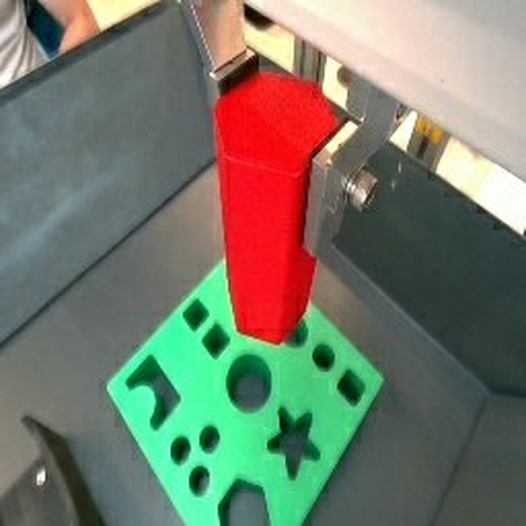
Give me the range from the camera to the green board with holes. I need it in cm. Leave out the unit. 35.4
